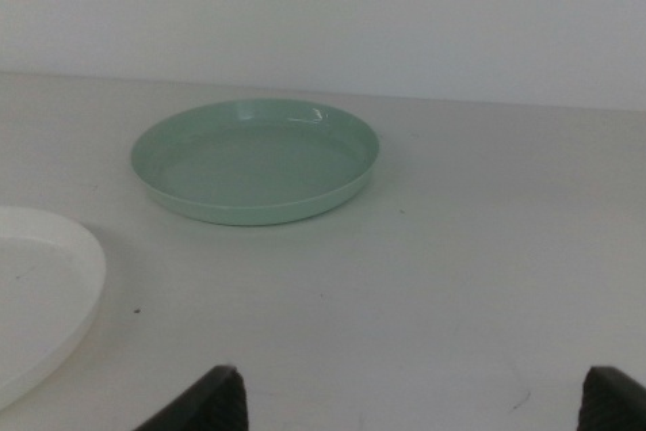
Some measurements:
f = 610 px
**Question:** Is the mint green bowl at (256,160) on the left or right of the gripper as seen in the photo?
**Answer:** The mint green bowl at (256,160) lies to the gripper's left.

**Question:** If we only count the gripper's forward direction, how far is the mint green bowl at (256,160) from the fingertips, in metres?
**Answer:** The fingertips would come level with the mint green bowl at (256,160) after a forward move of 0.378 metres.

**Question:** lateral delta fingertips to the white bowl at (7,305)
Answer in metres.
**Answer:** Centering the tool tip on the white bowl at (7,305) calls for a sideways translation of 0.214 metres left.

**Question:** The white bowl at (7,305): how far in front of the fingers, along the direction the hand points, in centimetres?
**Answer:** Ignoring sideways offset, the white bowl at (7,305) is ahead of the fingertips along the gripper's pointing direction by 20.4 centimetres.

